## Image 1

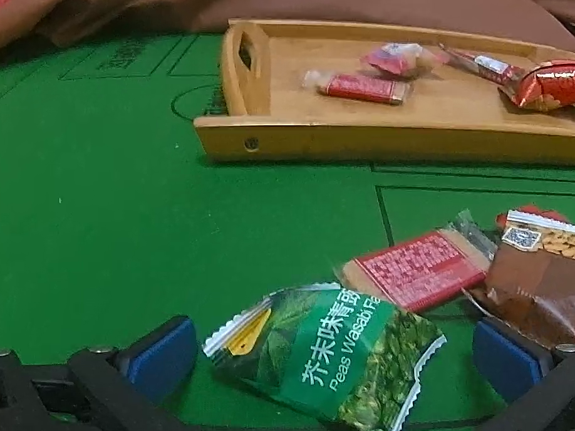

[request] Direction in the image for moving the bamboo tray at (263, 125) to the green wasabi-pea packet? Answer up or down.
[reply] down
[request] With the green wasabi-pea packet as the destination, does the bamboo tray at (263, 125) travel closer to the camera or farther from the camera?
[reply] closer
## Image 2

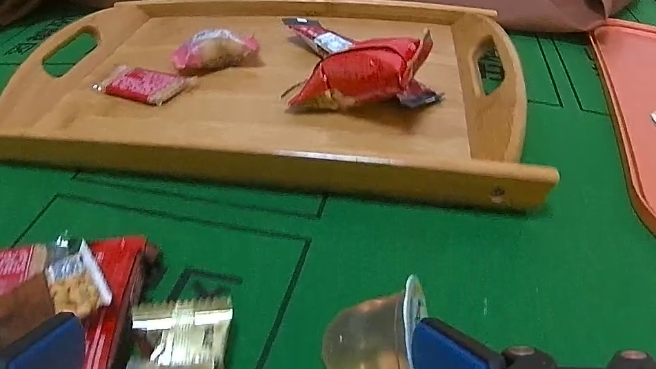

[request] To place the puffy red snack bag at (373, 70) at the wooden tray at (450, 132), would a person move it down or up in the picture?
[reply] down
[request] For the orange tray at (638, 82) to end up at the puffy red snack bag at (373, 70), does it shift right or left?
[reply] left
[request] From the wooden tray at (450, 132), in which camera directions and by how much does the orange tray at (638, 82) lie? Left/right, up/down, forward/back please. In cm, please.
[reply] right 20.5 / up 5.6 / forward 4.4
